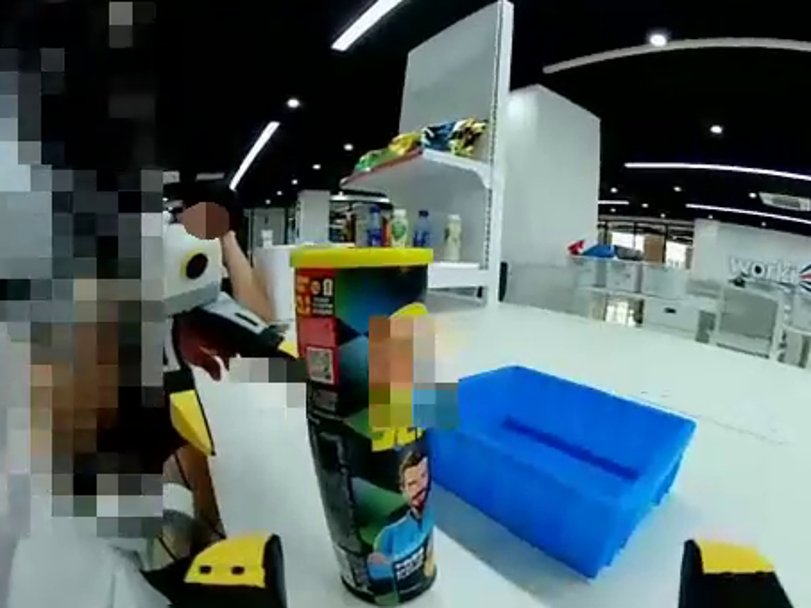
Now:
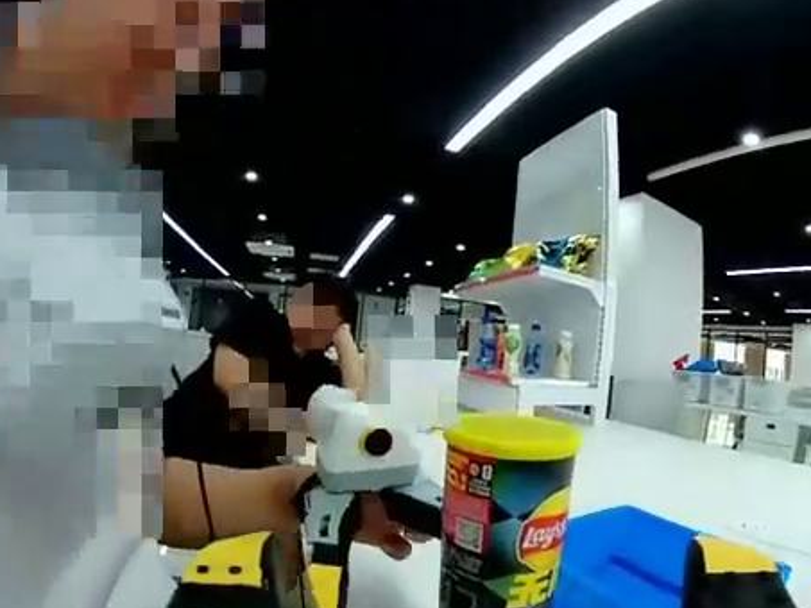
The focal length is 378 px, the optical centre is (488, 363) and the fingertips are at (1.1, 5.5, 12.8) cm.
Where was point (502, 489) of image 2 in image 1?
[344, 303]
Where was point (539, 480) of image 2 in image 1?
[386, 292]
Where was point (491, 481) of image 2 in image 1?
[332, 297]
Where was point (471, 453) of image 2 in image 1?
[310, 269]
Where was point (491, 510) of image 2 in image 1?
[336, 330]
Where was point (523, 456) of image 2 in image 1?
[363, 263]
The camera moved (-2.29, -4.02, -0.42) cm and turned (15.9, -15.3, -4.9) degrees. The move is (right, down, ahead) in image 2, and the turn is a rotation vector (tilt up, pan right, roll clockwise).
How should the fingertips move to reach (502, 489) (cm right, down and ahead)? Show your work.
In image 1: (344, 303)
Lens distortion: too large to triangulate
Depth by eye ≈ 15.7 cm
Right of the camera ≈ 0.6 cm
Down from the camera ≈ 5.5 cm
Offset = (right, down, depth) - fingertips = (0.6, 5.5, 15.7) - (1.1, 5.5, 12.8) = (-0.5, 0.0, 2.9) cm
Between the fingers? no
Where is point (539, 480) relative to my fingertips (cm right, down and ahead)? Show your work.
In image 1: (386, 292)
Lens distortion: too large to triangulate
Depth by eye ≈ 15.8 cm
Right of the camera ≈ 2.2 cm
Down from the camera ≈ 5.1 cm
Offset = (right, down, depth) - fingertips = (2.2, 5.1, 15.8) - (1.1, 5.5, 12.8) = (1.1, -0.4, 3.0) cm
Between the fingers? no
